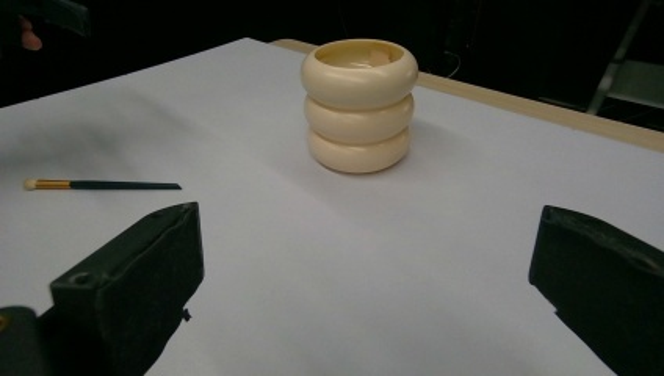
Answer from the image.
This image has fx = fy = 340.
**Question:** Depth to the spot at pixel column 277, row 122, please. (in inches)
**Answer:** ~16.1 inches.

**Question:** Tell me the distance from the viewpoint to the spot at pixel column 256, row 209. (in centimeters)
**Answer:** ~29.2 centimeters.

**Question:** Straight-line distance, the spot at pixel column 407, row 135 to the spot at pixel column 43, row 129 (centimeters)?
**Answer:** ~44.3 centimeters.

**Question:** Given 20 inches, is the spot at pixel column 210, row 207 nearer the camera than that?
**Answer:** Yes.

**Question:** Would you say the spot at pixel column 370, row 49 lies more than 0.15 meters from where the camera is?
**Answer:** Yes.

